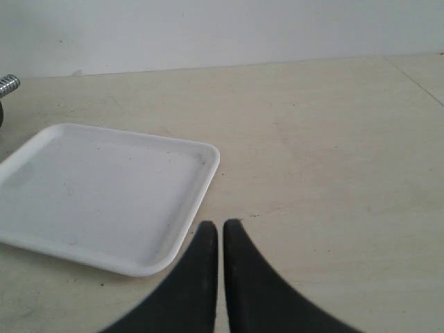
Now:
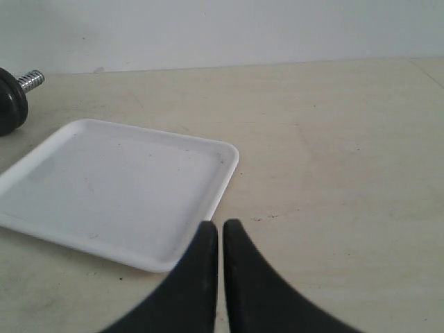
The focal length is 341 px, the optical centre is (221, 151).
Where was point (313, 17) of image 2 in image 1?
[291, 17]
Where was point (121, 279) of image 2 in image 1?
[102, 285]
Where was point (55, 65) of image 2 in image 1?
[31, 69]
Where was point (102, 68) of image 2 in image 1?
[80, 71]
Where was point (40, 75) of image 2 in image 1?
[15, 79]
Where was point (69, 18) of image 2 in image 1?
[45, 21]
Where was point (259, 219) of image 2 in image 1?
[241, 219]
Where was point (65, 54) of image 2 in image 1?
[41, 57]
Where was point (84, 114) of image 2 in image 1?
[62, 119]
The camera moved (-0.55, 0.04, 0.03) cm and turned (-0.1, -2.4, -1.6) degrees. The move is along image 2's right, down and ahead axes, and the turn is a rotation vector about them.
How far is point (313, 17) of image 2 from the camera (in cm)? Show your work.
Same point in image 1: (291, 17)
Lens distortion: small
With the camera's turn undone = (291, 17) rotated by (0.1, 2.4, 1.6) degrees = (310, 17)
Disparity in x = 310 - 313 = -3 px, too small to triangulate
Depth by eye ≈ 61.6 cm
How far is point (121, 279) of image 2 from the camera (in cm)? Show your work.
Same point in image 1: (102, 285)
Lens distortion: small
With the camera's turn undone = (102, 285) rotated by (0.1, 2.4, 1.6) degrees = (114, 279)
Disparity in x = 114 - 121 = -7 px, too small to triangulate
Depth by eye ≈ 30.1 cm
